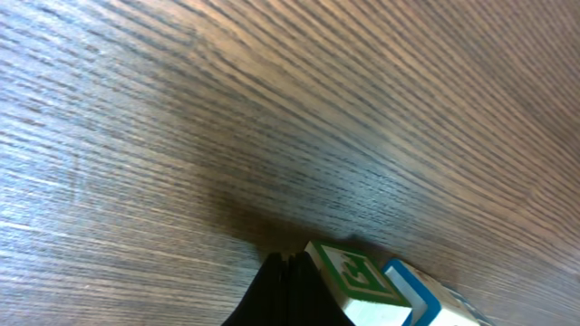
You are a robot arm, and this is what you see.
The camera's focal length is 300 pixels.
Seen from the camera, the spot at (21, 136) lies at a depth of 0.070 m.
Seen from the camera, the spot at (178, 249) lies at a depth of 0.094 m.
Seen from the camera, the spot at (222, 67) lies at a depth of 0.079 m.
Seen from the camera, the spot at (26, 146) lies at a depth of 0.071 m.
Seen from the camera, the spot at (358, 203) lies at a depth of 0.111 m.
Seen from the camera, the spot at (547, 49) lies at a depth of 0.114 m.
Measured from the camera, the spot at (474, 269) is 0.153 m away.
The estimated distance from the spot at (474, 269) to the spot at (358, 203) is 0.092 m.
